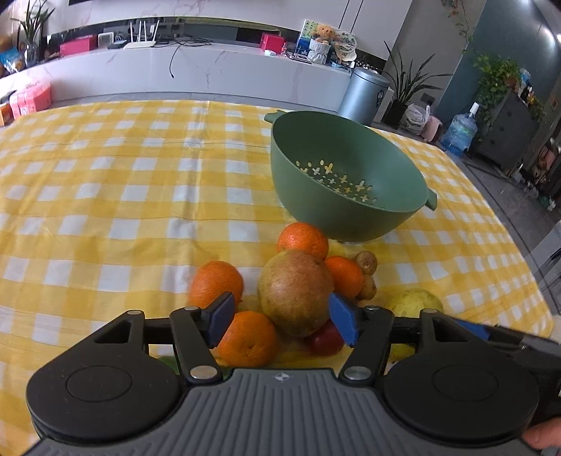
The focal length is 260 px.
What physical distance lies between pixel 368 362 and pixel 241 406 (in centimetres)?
3.7

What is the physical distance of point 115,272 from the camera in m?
0.20

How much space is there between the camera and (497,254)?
1.269 feet

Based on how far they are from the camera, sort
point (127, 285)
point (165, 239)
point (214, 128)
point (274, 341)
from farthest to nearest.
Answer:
point (214, 128), point (165, 239), point (127, 285), point (274, 341)

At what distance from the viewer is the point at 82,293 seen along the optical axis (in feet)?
0.58

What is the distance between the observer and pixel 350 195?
0.36 m

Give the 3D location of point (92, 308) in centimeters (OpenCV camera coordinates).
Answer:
(-15.9, 6.2, 17.2)

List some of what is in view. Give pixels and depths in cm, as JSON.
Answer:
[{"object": "smooth red fruit", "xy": [326, 338], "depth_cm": 19.4}, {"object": "ribbed grey bin", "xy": [365, 91], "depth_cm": 138.5}, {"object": "long white console", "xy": [196, 70], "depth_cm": 130.7}, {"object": "round russet-brown fruit", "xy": [296, 290], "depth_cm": 17.6}, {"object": "green colander bowl", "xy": [351, 182], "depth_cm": 38.0}, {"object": "yellow-and-white checked cloth", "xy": [105, 182], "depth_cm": 26.2}]

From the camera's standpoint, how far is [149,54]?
113.1cm

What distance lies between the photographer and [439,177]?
1.693 feet

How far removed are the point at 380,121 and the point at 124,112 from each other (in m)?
1.96

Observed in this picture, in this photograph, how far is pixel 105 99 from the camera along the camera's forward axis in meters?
1.18

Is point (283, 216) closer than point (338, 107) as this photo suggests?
Yes

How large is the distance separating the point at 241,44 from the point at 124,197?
1758 millimetres

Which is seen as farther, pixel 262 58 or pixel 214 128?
pixel 262 58

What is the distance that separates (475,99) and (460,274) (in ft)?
9.09

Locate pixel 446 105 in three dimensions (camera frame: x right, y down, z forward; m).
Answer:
(1.648, -1.296, 1.999)

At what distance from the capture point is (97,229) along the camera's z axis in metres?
0.22
